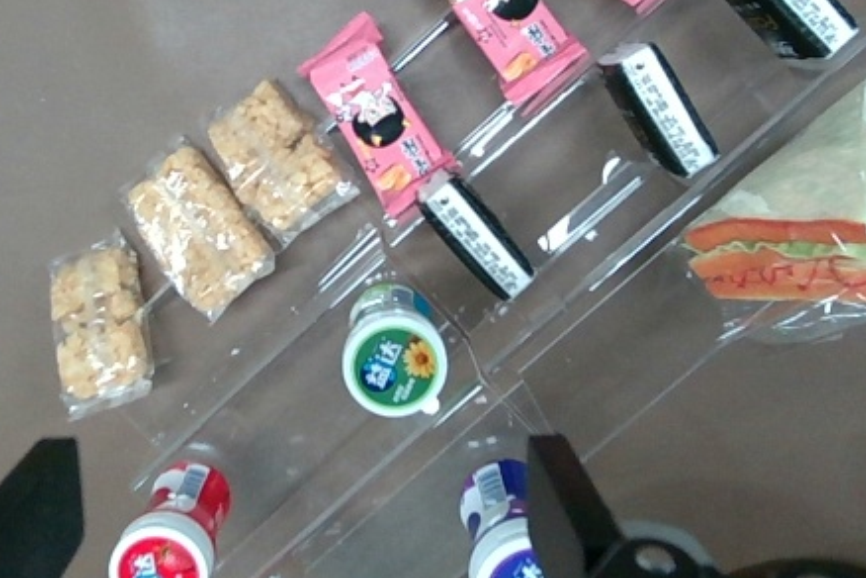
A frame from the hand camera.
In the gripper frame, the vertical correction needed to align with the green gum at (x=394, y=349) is 65 millimeters down.
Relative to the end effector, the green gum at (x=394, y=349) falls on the right.
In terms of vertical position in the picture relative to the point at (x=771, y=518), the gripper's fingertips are further up.
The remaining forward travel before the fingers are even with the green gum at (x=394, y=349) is 238 millimeters.
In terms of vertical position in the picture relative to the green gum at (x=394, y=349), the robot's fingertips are further down.
